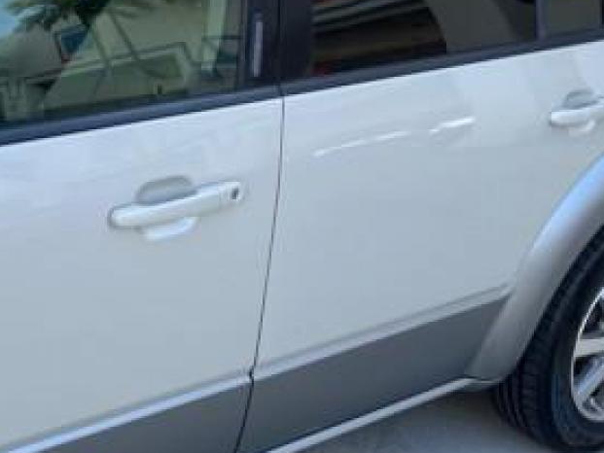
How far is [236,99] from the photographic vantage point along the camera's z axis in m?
2.09

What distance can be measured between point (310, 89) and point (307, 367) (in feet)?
2.03

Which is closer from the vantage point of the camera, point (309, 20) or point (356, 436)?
point (309, 20)

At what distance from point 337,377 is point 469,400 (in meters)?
1.13

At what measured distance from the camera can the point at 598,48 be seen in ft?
9.15

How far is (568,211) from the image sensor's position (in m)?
2.81

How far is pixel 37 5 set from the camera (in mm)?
1900

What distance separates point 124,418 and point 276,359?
0.37m

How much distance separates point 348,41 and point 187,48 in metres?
0.38

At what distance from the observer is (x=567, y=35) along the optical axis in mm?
2740

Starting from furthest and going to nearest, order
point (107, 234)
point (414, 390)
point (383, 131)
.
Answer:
point (414, 390), point (383, 131), point (107, 234)

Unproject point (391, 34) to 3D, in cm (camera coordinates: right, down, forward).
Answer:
(19, -41, 236)

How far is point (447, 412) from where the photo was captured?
3.46 m

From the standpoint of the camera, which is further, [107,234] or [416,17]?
[416,17]

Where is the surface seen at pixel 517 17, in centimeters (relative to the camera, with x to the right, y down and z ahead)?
(51, -50, 265)

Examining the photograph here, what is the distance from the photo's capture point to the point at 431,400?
2.98 m

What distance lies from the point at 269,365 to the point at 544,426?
111 cm

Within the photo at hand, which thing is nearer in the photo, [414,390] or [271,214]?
[271,214]

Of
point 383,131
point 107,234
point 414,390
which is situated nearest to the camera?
point 107,234

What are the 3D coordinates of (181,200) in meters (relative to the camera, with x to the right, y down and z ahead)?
(-0.22, -0.05, 2.00)

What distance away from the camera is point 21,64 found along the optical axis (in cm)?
186

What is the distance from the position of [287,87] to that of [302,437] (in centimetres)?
87

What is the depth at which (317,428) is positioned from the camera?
8.56ft
